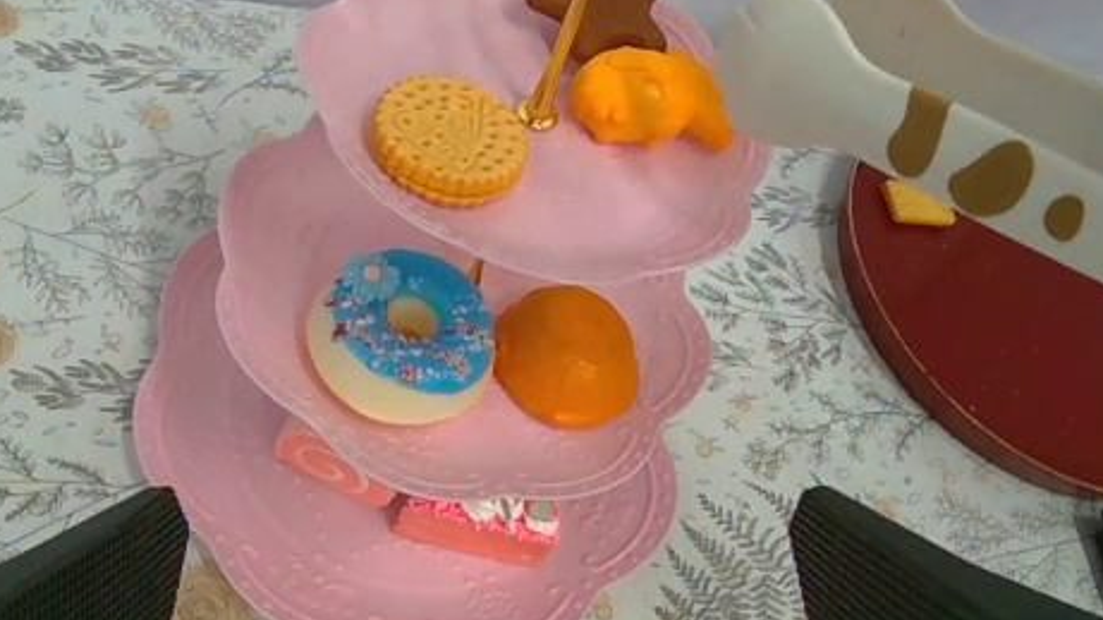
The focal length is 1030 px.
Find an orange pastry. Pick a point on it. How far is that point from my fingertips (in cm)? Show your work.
Where the fingertips would meet: at (492, 500), depth ≈ 14.9 cm
Orange pastry: at (647, 94), depth ≈ 33.6 cm
Forward = object depth - fingertip depth = 33.6 - 14.9 = 18.7 cm
Right of the fingertips ≈ 4.8 cm
Down from the fingertips ≈ -10.9 cm
Total distance = √(forward² + right² + down²) = √(18.7² + 4.8² + (-10.9)²) = 22.2 cm
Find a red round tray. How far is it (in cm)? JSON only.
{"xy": [1075, 377], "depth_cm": 65.3}
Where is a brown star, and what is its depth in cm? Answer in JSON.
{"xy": [618, 25], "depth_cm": 35.3}
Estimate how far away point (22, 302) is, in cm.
47.7
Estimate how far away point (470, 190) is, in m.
0.303
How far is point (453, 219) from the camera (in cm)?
30.2
